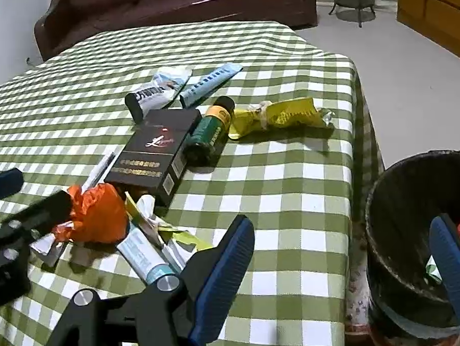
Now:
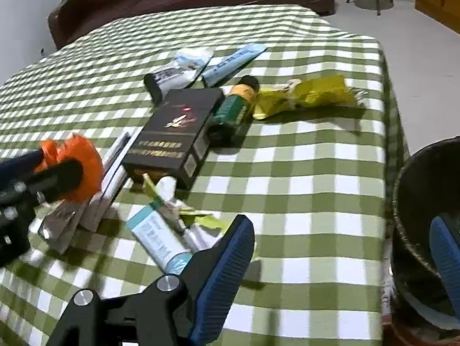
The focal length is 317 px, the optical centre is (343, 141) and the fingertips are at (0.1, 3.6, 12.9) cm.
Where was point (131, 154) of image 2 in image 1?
[113, 172]
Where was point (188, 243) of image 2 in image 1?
[166, 257]
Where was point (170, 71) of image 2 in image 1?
[150, 91]
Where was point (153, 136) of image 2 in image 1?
[133, 156]
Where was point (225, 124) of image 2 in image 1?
[200, 145]
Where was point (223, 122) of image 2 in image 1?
[198, 143]
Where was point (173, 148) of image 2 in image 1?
[152, 167]
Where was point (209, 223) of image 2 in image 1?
[184, 239]
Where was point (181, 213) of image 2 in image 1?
[159, 229]
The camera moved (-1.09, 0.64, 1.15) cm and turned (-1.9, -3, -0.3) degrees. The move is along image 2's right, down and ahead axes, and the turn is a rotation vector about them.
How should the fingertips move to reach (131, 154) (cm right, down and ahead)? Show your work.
In image 1: (113, 172)
Lens distortion: too large to triangulate
Estimated depth ~ 18.1 cm
Right of the camera ~ -14.5 cm
Down from the camera ~ 0.9 cm
Offset = (right, down, depth) - fingertips = (-14.5, 0.9, 18.1) - (0.1, 3.6, 12.9) = (-14.6, -2.7, 5.2) cm
Would closing now pinch that exact spot? no
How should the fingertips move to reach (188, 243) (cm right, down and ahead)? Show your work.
In image 1: (166, 257)
Lens distortion: too large to triangulate
Estimated depth ~ 14.7 cm
Right of the camera ~ -8.2 cm
Down from the camera ~ 5.4 cm
Offset = (right, down, depth) - fingertips = (-8.2, 5.4, 14.7) - (0.1, 3.6, 12.9) = (-8.3, 1.8, 1.8) cm
Would closing now pinch that exact spot? no
